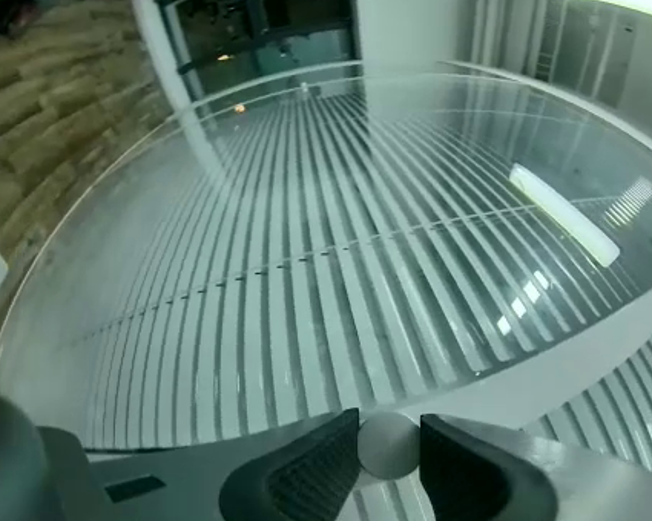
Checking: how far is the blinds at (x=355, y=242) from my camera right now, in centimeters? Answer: approximately 23.5 centimetres
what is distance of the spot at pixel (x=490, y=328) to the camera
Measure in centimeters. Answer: approximately 14.0 centimetres
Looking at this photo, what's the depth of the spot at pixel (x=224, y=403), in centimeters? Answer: approximately 16.3 centimetres
